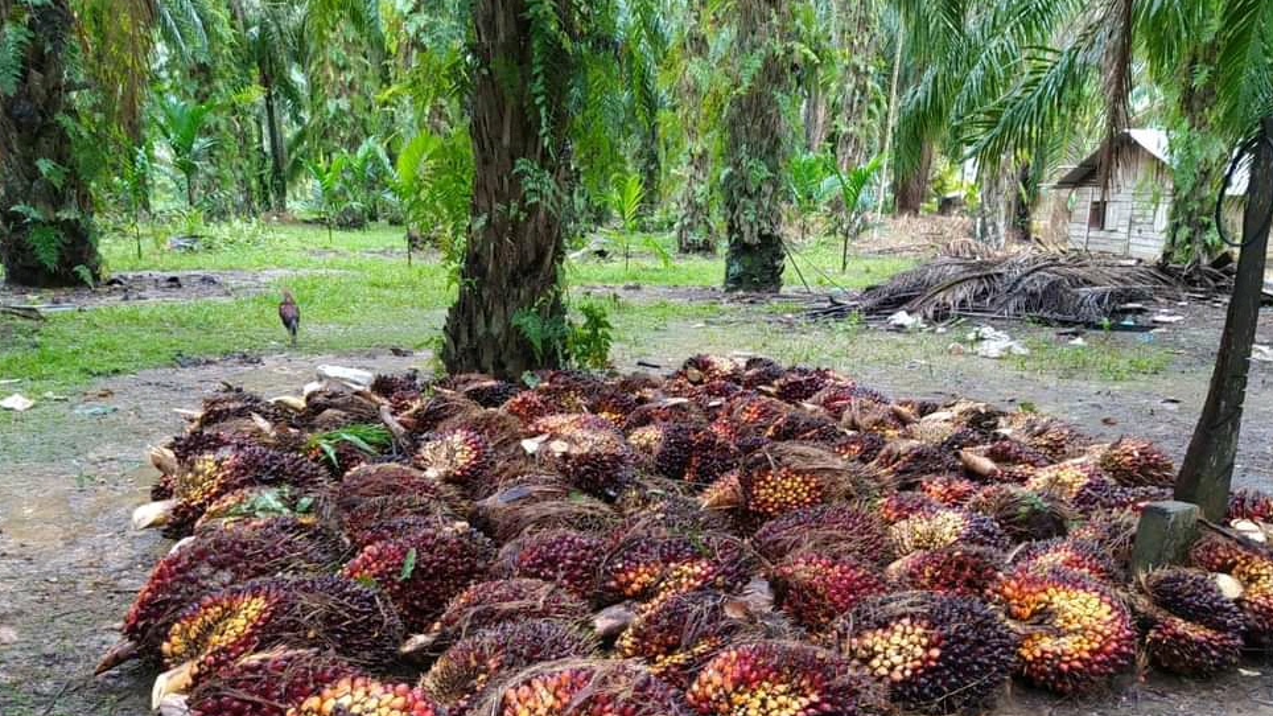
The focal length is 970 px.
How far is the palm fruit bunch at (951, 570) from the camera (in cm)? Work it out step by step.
Opposite edges: (891, 563), (1000, 574)
Real size ~ 29.9 cm
Size in pixels = sqrt((1000 - 891)**2 + (574 - 563)**2) = 110 px
Distance from the camera = focal length * real size / size in pixels = 970 * 29.9 / 110 = 263.7 cm
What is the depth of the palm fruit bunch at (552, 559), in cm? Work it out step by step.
Opposite edges: (500, 550), (599, 580)
Real size ~ 27.5 cm
Size in pixels = sqrt((599 - 500)**2 + (580 - 550)**2) = 103 px
Distance from the camera = focal length * real size / size in pixels = 970 * 27.5 / 103 = 259.0 cm
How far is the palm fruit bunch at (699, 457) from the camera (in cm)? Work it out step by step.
Opposite edges: (653, 455), (737, 455)
Real size ~ 30.5 cm
Size in pixels = 737 - 653 = 84 px
Distance from the camera = focal length * real size / size in pixels = 970 * 30.5 / 84 = 352.2 cm
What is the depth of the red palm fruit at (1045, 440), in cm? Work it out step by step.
Opposite edges: (1011, 414), (1083, 452)
Real size ~ 34.0 cm
Size in pixels = sqrt((1083 - 1011)**2 + (452 - 414)**2) = 81 px
Distance from the camera = focal length * real size / size in pixels = 970 * 34.0 / 81 = 407.2 cm
